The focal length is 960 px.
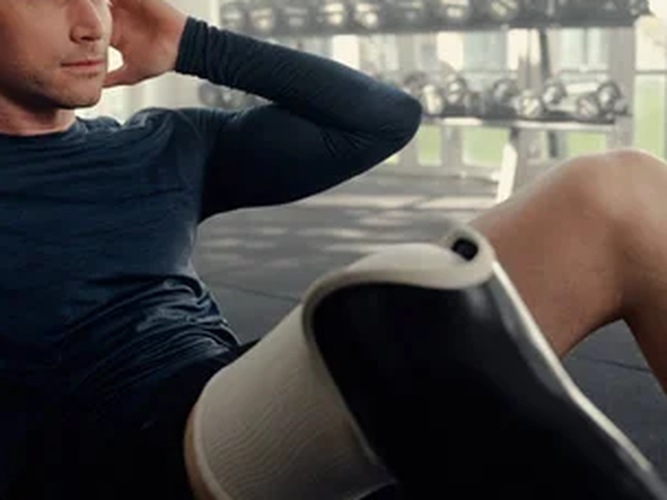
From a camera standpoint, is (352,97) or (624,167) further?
(352,97)

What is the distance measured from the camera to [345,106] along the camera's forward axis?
1.04m

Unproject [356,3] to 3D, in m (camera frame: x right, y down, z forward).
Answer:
(0.10, -1.09, 4.17)

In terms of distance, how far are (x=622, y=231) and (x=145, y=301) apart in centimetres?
40

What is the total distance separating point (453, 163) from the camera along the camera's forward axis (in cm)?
484

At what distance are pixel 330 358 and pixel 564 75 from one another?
165 inches

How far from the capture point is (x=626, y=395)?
173 cm

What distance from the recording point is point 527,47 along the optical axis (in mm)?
4072

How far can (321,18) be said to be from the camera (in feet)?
14.1

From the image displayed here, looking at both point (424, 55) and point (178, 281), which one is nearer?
point (178, 281)

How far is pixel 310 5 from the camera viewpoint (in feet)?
14.2

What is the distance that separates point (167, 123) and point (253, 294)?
155 cm

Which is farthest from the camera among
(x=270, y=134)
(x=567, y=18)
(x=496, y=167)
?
(x=496, y=167)

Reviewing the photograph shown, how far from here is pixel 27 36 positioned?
907 mm

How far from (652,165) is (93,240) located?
0.47m

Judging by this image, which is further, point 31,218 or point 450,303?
point 31,218

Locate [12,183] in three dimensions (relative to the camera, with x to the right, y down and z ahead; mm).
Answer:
(-292, -61, 847)

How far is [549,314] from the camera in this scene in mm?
741

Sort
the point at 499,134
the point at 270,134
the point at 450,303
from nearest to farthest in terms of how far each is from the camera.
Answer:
1. the point at 450,303
2. the point at 270,134
3. the point at 499,134

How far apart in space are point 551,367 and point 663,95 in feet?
13.1

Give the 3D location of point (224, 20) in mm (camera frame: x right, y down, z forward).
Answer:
(-540, -1140, 4675)

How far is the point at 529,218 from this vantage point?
0.74 m

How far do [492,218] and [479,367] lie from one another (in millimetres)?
293
